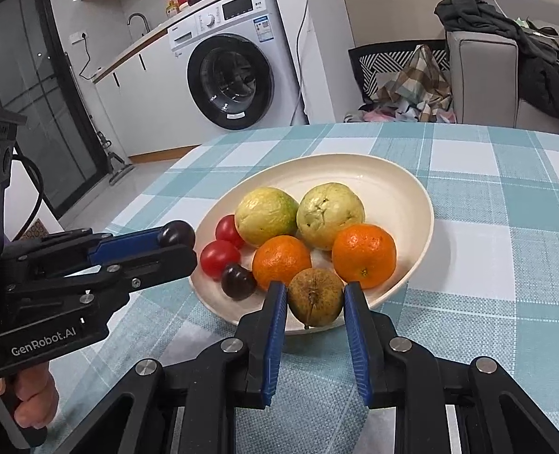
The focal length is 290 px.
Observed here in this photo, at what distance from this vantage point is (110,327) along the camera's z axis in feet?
0.750

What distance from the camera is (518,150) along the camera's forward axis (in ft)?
0.775

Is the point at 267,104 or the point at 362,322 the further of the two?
the point at 267,104

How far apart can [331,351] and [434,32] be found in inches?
62.03

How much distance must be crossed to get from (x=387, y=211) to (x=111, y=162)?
8.255 ft

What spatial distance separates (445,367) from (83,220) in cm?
231.4

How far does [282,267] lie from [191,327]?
92 millimetres

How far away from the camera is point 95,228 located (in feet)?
5.246

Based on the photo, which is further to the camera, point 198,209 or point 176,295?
point 198,209

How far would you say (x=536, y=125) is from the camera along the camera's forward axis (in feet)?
1.792

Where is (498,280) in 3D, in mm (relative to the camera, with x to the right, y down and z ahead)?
(144, 37, 147)

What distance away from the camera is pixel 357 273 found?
0.162m

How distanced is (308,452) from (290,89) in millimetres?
1217

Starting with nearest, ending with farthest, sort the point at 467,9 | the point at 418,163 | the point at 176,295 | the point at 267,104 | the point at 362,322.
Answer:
the point at 362,322
the point at 176,295
the point at 418,163
the point at 467,9
the point at 267,104

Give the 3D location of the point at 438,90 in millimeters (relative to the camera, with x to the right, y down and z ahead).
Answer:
(780, -694, 1153)

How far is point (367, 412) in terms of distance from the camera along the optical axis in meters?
0.122

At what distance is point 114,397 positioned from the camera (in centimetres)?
5.6

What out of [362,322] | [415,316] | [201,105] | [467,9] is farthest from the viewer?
[201,105]

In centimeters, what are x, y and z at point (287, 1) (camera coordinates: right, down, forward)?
(0.1, -87.6, 85.8)

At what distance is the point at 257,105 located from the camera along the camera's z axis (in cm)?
117.0

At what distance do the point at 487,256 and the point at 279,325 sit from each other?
16.3 centimetres

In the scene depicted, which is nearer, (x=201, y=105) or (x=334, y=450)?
(x=334, y=450)

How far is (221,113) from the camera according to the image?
130.3cm
